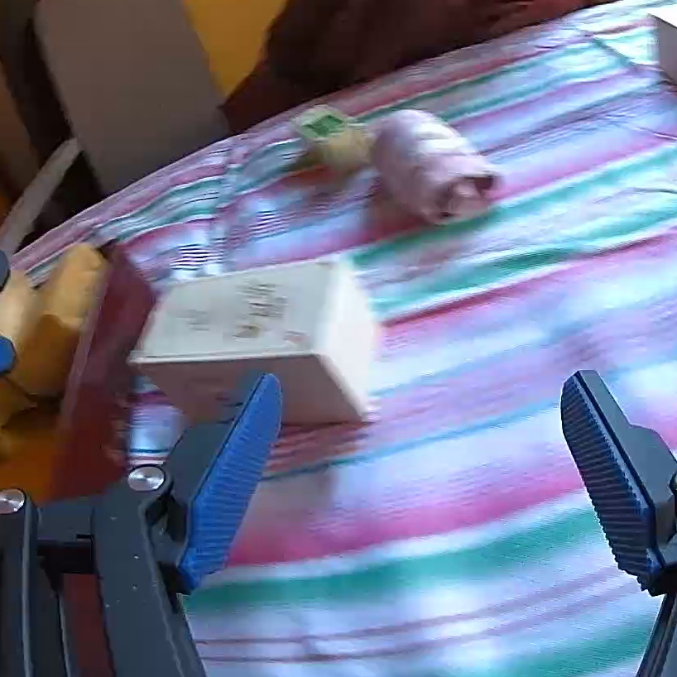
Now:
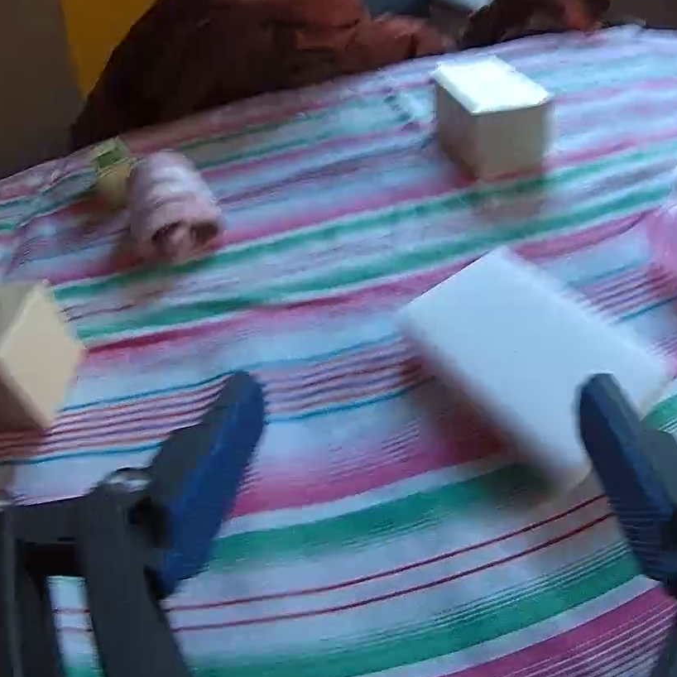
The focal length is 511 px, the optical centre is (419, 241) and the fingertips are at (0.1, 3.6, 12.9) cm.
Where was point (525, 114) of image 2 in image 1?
out of view
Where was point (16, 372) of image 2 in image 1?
[339, 364]
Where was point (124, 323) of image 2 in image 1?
[420, 291]
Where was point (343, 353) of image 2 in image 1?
out of view
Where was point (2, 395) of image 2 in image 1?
[320, 391]
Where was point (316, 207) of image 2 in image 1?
[582, 153]
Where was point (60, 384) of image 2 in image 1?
[365, 367]
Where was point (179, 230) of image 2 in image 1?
[462, 186]
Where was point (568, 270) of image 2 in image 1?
out of view
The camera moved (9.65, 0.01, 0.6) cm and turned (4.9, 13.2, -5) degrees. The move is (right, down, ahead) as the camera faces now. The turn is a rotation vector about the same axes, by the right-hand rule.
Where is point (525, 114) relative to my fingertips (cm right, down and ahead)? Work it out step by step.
In image 1: out of view, so can't triangulate
Estimated depth ≈ 30.6 cm
Right of the camera ≈ 6.6 cm
Down from the camera ≈ -7.9 cm
Offset = (right, down, depth) - fingertips = (6.6, -7.9, 30.6) - (0.1, 3.6, 12.9) = (6.5, -11.5, 17.7) cm
If I closed now, would that point be between the fingertips? no
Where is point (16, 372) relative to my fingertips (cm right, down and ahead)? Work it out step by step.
In image 1: (339, 364)
Lens distortion: too large to triangulate
Estimated depth ≈ 16.0 cm
Right of the camera ≈ -17.1 cm
Down from the camera ≈ 5.6 cm
Offset = (right, down, depth) - fingertips = (-17.1, 5.6, 16.0) - (0.1, 3.6, 12.9) = (-17.2, 2.0, 3.1) cm
If I closed now, would that point be between the fingertips? no
